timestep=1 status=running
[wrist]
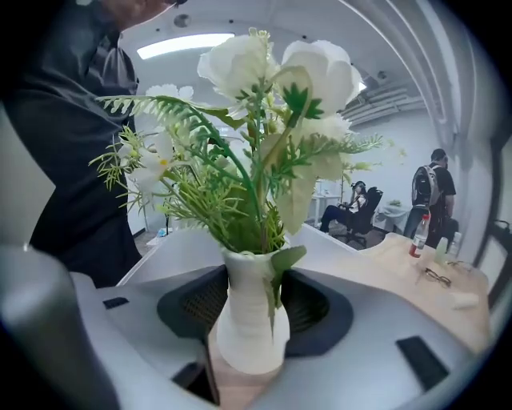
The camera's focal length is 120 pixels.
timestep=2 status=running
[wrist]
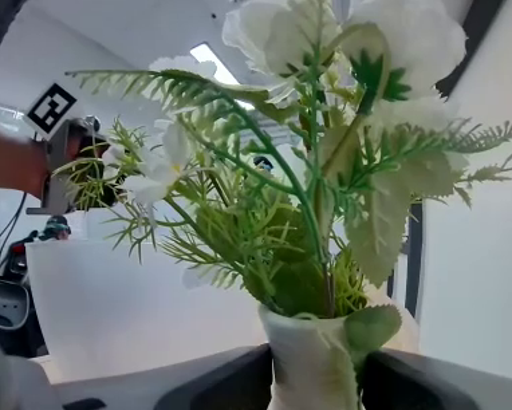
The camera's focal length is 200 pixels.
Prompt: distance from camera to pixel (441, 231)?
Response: 2.6 feet.

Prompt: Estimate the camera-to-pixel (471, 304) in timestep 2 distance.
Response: 1.4 feet.

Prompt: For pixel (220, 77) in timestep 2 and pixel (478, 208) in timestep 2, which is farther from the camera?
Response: Pixel (220, 77) in timestep 2.

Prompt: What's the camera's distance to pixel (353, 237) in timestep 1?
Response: 6.0 feet.

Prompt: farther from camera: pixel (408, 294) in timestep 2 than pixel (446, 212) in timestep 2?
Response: Yes.

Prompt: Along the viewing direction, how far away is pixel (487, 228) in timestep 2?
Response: 1.4 feet.

